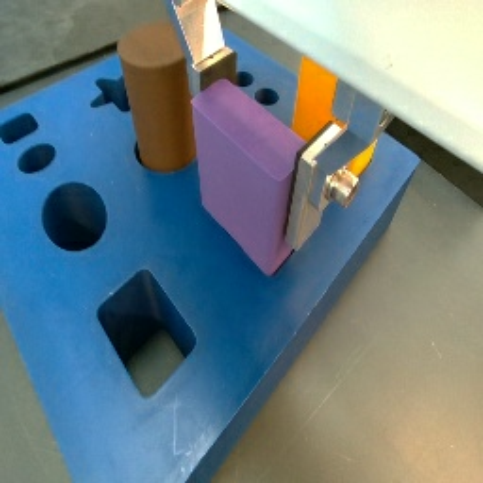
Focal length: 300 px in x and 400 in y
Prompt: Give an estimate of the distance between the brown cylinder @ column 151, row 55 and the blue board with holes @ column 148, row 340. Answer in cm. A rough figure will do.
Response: 12

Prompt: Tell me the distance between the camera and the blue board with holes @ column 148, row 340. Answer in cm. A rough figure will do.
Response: 18

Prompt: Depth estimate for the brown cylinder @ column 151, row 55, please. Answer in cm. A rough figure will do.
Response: 14

